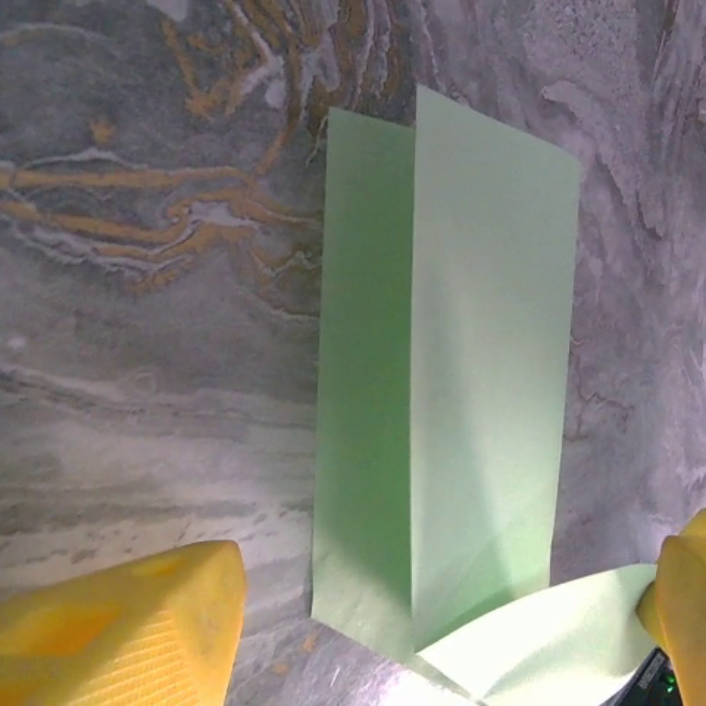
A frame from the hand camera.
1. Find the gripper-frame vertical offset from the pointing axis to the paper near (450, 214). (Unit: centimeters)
Up 4.8 centimeters
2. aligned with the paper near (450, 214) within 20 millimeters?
No
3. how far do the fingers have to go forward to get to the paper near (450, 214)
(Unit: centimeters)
4.1 centimeters
